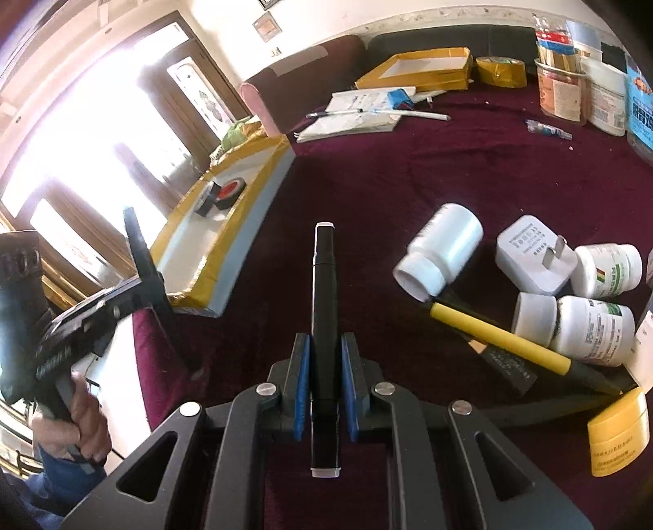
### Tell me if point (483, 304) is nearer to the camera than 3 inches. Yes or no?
no

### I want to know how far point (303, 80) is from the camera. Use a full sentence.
Seen from the camera, point (303, 80) lies at a depth of 44.4 inches.

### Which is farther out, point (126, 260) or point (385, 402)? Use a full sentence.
Between point (126, 260) and point (385, 402), the more distant from the lens is point (126, 260).

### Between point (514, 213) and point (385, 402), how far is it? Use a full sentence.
distance from point (385, 402) to point (514, 213) is roughly 7.0 inches

